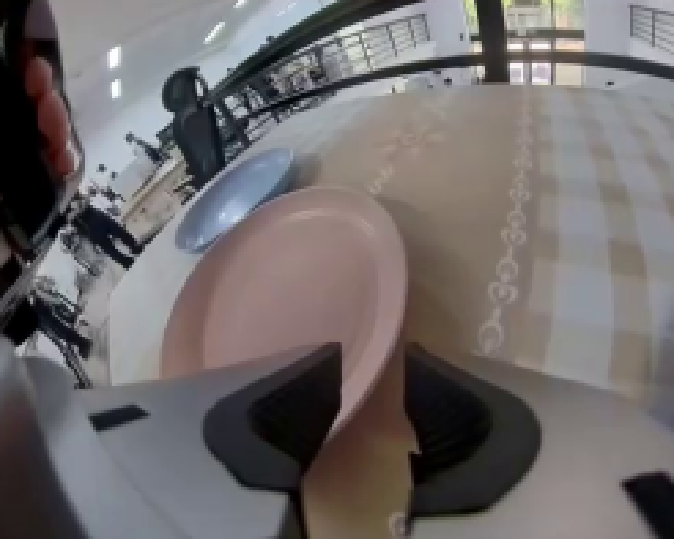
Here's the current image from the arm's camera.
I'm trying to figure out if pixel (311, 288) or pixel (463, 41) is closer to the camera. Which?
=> pixel (311, 288)
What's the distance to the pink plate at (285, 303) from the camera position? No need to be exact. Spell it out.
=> nine inches
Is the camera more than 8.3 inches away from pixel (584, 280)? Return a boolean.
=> false
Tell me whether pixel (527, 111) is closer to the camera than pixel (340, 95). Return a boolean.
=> true
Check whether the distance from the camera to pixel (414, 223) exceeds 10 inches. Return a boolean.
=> false
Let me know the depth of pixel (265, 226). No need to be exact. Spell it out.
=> eleven inches
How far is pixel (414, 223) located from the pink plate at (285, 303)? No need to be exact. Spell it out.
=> six inches
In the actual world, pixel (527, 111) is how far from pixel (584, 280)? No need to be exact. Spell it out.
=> eleven inches
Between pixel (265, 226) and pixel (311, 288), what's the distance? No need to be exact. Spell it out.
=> four inches
